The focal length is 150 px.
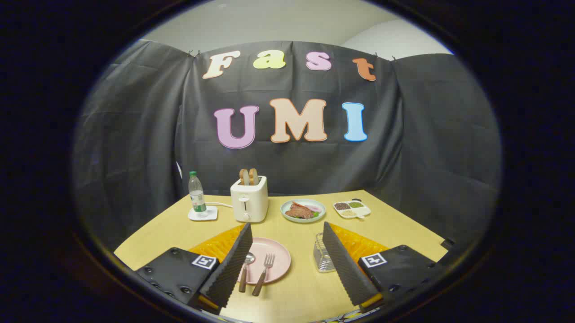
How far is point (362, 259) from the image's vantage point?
6.6 cm

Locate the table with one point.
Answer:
(310, 287)

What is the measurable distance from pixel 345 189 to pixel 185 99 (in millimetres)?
1370

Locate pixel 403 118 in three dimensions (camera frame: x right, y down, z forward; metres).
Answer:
(0.866, -0.432, 0.826)

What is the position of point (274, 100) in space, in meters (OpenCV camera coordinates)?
(-0.106, -0.480, 0.831)

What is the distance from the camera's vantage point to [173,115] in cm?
75.0

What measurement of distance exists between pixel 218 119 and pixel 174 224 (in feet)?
2.467

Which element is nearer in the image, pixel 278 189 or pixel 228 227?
pixel 228 227

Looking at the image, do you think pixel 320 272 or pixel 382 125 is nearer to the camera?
pixel 320 272

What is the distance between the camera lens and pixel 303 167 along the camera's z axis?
0.908 m

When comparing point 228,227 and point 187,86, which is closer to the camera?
point 228,227

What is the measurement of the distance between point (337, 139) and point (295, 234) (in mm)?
693

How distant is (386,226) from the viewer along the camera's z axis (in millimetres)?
456

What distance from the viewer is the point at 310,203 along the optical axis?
707mm

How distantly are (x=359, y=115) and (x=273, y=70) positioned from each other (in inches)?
27.25

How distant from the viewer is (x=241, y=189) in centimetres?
51.7

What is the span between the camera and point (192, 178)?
0.508m

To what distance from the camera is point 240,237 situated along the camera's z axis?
106 mm
